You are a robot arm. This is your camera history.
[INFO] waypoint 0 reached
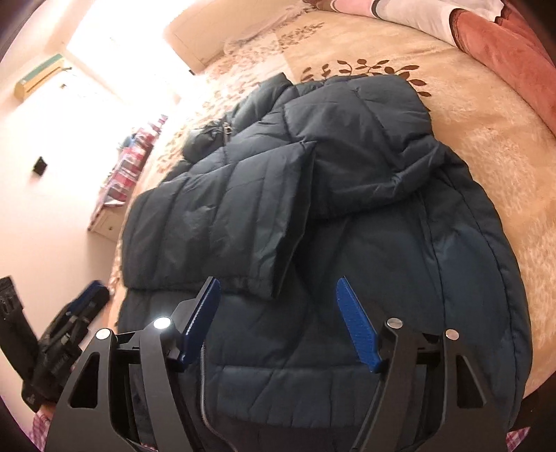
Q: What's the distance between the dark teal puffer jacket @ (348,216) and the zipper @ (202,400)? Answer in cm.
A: 21.5
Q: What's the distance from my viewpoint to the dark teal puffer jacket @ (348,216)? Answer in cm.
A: 16.7
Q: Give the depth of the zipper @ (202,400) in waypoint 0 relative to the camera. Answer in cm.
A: 14.5
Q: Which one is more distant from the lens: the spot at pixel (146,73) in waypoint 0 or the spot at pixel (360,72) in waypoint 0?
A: spot at pixel (146,73) in waypoint 0
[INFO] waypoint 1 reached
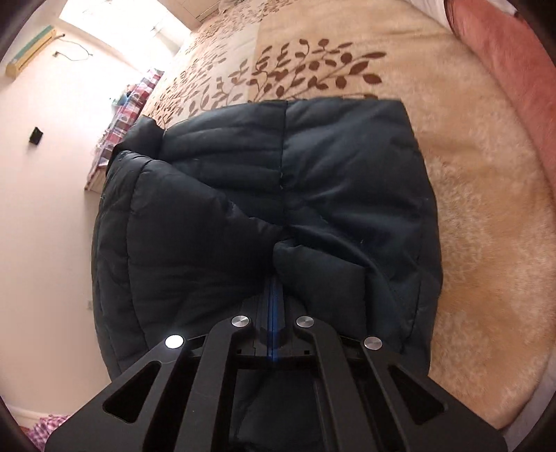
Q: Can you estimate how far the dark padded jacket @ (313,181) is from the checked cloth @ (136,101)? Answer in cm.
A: 207.6
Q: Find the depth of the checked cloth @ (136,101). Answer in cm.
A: 136.5
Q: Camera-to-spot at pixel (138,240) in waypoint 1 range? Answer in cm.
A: 12.7
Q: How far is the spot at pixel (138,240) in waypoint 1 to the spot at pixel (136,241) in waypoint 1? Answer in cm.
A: 0.3
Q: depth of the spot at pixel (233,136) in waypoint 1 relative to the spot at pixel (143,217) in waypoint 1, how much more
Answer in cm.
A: 3.1
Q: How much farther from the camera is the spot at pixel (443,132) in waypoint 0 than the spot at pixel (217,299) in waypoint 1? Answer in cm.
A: 4.1
